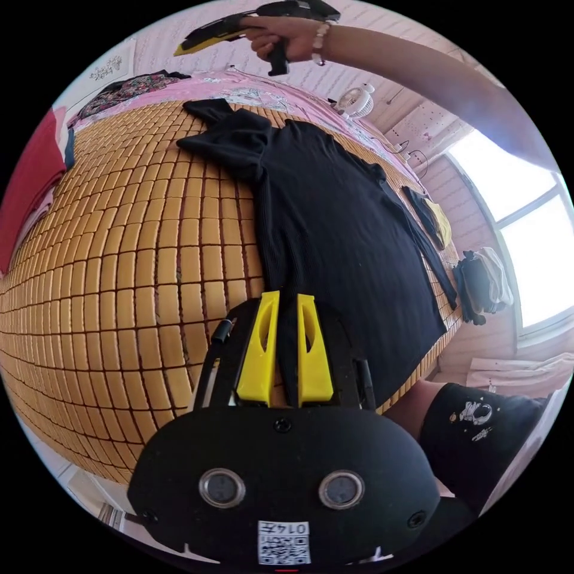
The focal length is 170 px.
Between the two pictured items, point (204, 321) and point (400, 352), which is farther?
point (400, 352)

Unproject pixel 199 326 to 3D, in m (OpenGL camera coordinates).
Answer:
(-0.100, -0.038, -0.170)

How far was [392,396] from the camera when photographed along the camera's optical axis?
26.0 cm

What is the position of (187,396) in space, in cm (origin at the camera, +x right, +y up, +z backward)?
(-11.0, -11.2, -14.2)

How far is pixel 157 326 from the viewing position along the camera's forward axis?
0.15 meters

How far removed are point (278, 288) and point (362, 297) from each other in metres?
0.15

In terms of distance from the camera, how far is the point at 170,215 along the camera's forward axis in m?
0.18

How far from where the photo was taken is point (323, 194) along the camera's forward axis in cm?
31.6

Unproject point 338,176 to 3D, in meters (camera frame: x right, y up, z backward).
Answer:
(0.130, 0.307, -0.372)

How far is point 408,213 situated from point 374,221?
12.89 inches

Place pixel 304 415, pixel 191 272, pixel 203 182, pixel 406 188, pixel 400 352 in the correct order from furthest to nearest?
pixel 406 188 → pixel 400 352 → pixel 203 182 → pixel 191 272 → pixel 304 415

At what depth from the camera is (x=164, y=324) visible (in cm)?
15.2

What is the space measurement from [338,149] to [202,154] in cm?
44.9

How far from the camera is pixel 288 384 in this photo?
185mm

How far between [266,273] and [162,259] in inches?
5.25

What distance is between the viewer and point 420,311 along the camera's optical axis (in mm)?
356

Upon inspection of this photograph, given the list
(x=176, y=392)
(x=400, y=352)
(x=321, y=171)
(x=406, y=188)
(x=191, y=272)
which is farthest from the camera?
(x=406, y=188)

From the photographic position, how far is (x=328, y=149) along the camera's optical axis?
0.41m

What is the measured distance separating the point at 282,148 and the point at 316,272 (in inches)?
13.03

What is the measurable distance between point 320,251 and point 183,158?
0.30 metres

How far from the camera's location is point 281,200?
262 mm

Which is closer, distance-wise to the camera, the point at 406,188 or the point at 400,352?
the point at 400,352

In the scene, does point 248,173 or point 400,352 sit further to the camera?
point 400,352
